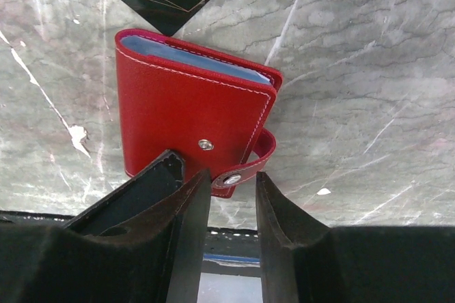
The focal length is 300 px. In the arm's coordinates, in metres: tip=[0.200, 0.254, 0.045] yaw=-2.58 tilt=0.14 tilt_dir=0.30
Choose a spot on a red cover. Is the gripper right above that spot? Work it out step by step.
Red cover: at (188, 104)
Spot straight below the gripper: (237, 146)
Error right in the image: about -0.023 m
Error up in the image: about 0.030 m
Image right, in the arm's axes = (cos(yaw), sin(yaw)) = (cos(-2.58), sin(-2.58)) = (-0.846, -0.533)
Image up, in the arm's axes = (-sin(yaw), cos(yaw)) = (0.533, -0.846)
Move = error right * image right + error up * image up = -0.023 * (-0.846, -0.533) + 0.030 * (0.533, -0.846) = (0.035, -0.013) m
New position = tip + move = (0.200, 0.254) + (0.035, -0.013) = (0.235, 0.241) m
Length of the move = sqrt(0.035^2 + (-0.013)^2) = 0.037 m
Lined up (within 0.02 m)? 0.037 >= 0.02, so no
